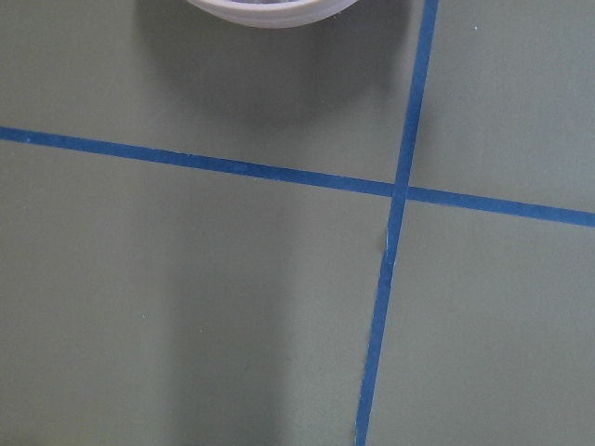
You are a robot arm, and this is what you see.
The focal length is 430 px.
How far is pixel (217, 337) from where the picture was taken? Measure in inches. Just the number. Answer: 13.1
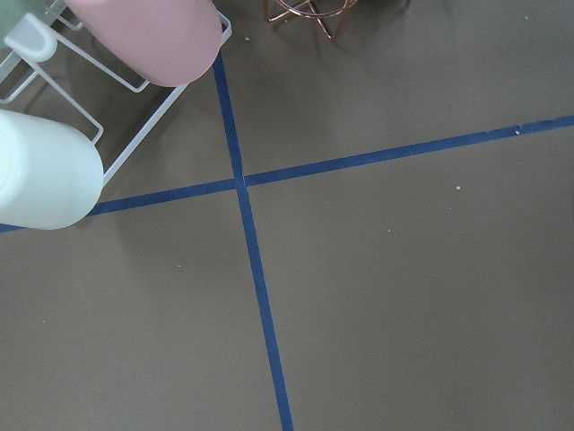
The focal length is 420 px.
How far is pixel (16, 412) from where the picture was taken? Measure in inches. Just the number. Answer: 14.2
